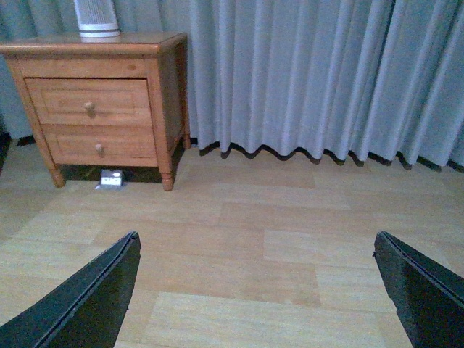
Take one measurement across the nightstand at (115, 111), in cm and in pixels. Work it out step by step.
True size ≈ 52.7 cm
Endpoints: (26, 113), (187, 111)
Size in pixels = sqrt((187 - 26)^2 + (113 - 111)^2) = 161 px
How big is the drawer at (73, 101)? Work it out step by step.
True size ≈ 35.9 cm
Endpoints: (33, 100), (149, 103)
Size in pixels = sqrt((149 - 33)^2 + (103 - 100)^2) = 116 px
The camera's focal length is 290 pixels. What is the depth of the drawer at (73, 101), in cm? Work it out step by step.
Depth = focal length * true size / size in pixels = 290 * 35.9 / 116 = 89.8 cm
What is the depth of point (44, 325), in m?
0.061
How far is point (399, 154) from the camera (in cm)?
125.6
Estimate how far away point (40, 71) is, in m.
0.830
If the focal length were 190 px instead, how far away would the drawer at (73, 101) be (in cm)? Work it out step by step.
Depth = focal length * true size / size in pixels = 190 * 35.9 / 116 = 58.8 cm
